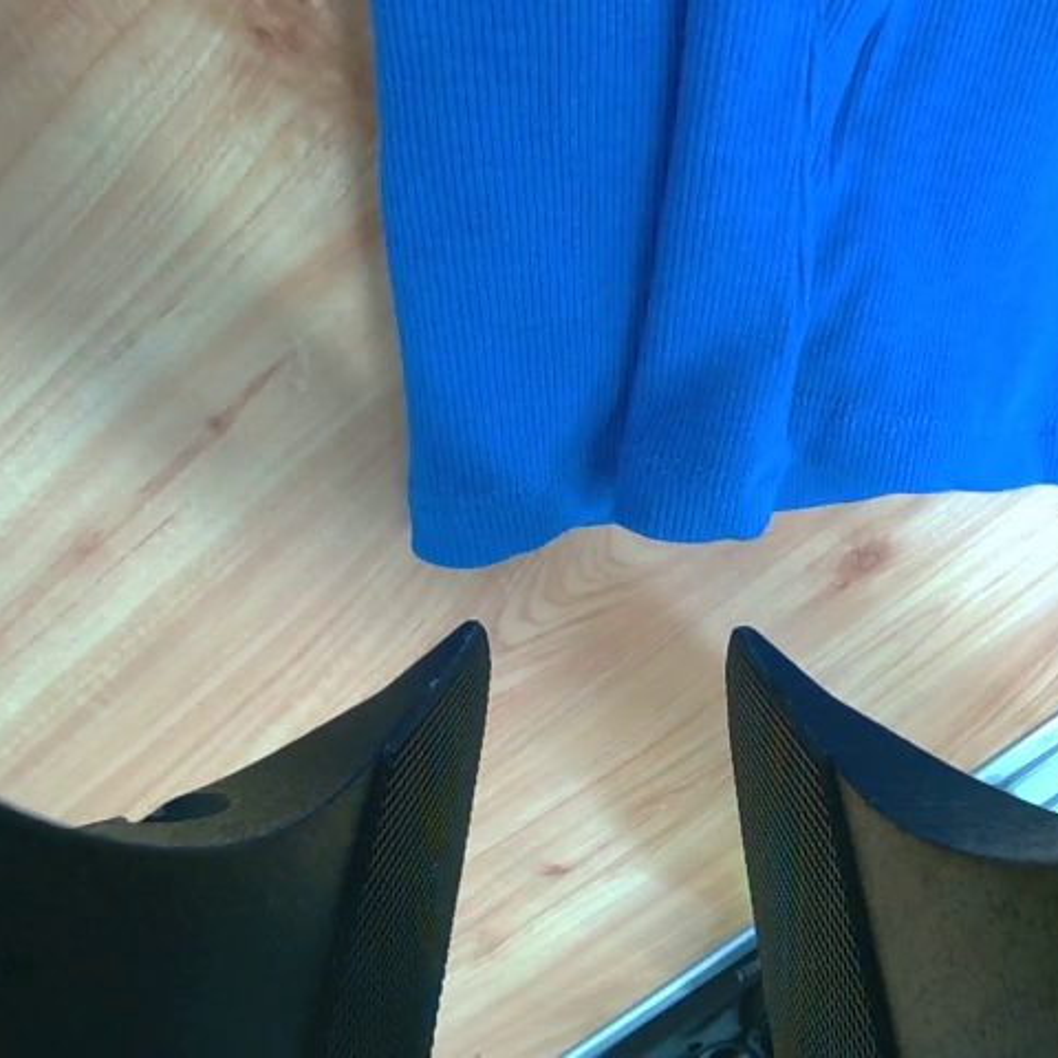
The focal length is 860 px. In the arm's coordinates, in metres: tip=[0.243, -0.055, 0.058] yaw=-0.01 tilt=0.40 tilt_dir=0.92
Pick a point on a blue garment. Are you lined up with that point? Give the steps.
Blue garment: pixel (741, 263)
Where the gripper would land: (562, 542)
Gap right in the picture ≈ 0.029 m
Gap up in the picture ≈ 0.058 m
Picture right, in the arm's axes = (cos(yaw), sin(yaw)) = (cos(-0.01), sin(-0.01)) = (1.000, -0.010)
Picture up, in the arm's axes = (-sin(yaw), cos(yaw)) = (0.010, 1.000)
Move = gap right × picture right + gap up × picture up = 0.029 × (1.000, -0.010) + 0.058 × (0.010, 1.000) = (0.030, 0.058) m
Target = tip + move = (0.243, -0.055) + (0.030, 0.058) = (0.273, 0.003) m
Distance to move = √(0.030² + 0.058²) = 0.065 m
Lined up (within 0.02 m)? 0.065 ≥ 0.02, so no
